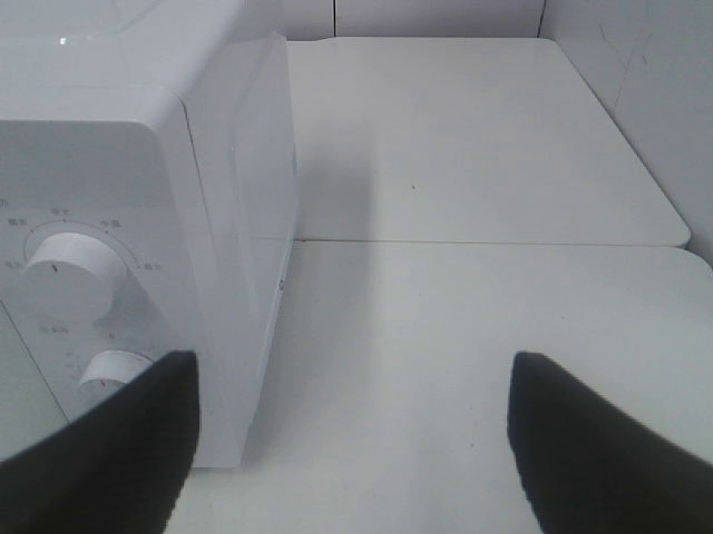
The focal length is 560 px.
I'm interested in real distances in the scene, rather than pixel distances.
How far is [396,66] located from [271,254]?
0.606 meters

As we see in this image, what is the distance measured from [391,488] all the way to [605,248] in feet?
1.089

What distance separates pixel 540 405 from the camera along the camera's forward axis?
10.4 centimetres

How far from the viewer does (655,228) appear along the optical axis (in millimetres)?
576

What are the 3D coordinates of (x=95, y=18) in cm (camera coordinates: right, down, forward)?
(-13.7, -11.9, 29.4)

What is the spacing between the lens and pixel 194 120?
0.242m

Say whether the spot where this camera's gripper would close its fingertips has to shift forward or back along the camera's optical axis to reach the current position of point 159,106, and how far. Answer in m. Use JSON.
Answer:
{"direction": "forward", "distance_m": 0.095}

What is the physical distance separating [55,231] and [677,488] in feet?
0.763

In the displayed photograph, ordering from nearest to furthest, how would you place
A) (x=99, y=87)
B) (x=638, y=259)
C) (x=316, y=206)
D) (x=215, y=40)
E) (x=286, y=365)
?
(x=99, y=87), (x=215, y=40), (x=286, y=365), (x=638, y=259), (x=316, y=206)

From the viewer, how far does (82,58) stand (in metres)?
0.248

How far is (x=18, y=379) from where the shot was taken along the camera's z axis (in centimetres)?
29.5

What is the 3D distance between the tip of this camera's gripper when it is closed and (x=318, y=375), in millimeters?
313

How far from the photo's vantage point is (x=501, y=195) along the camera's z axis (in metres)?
0.621

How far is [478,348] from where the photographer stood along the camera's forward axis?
446 mm

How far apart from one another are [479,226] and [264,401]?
0.290 m

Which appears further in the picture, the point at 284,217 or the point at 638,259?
the point at 638,259

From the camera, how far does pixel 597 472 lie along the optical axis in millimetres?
85

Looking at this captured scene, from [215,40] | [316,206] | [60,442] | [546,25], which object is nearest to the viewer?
[60,442]

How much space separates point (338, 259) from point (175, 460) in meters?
0.429

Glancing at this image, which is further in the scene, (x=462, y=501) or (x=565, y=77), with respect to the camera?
(x=565, y=77)

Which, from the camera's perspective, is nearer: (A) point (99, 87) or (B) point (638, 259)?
(A) point (99, 87)

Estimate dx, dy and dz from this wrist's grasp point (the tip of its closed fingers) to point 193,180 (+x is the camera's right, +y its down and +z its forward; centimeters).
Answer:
(-7.1, -5.9, 12.2)

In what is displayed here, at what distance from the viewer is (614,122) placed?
0.761 meters

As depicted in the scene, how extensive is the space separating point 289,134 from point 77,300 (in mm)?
303

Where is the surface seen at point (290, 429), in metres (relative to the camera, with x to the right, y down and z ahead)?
(-0.046, 0.128, 0.387)

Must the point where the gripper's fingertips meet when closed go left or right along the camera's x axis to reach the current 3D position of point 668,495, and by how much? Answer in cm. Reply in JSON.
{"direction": "right", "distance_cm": 3.8}

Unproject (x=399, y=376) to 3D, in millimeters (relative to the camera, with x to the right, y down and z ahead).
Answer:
(33, 100, 424)
